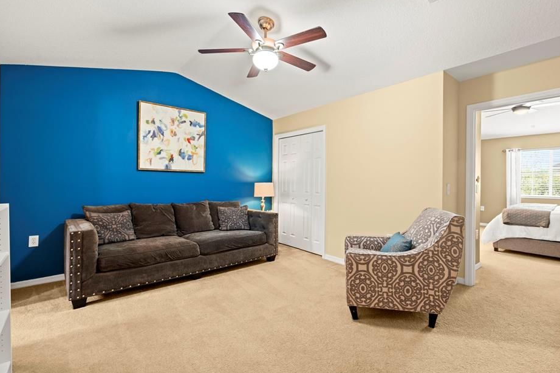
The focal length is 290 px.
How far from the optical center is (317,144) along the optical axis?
4.45m

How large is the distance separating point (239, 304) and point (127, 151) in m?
2.50

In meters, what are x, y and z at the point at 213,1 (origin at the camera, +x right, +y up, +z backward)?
(-0.55, 1.55, -2.39)

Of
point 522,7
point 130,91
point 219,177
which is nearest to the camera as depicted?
point 522,7

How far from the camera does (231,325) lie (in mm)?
2288

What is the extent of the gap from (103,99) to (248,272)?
2821mm

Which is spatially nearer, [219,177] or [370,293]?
[370,293]

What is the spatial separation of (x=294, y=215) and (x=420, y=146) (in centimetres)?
240

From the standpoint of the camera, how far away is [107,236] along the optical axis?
10.4 ft

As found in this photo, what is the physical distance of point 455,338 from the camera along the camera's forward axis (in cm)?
207

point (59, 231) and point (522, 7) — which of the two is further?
point (59, 231)

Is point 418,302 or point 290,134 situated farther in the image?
point 290,134

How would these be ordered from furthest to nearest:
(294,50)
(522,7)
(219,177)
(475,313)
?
(219,177) > (294,50) > (475,313) > (522,7)

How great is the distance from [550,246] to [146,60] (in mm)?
6207

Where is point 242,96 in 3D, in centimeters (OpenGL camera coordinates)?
(-60, 143, -457)

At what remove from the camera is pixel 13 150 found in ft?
10.1

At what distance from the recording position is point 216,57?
348 centimetres

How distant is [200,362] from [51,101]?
3284 millimetres

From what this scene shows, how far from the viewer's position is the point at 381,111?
11.6 ft

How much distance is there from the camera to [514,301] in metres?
2.72

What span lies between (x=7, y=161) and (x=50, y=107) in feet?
2.38

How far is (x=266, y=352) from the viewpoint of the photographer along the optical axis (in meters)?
1.93

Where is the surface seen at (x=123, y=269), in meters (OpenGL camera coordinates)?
(-1.54, -0.82, -2.85)
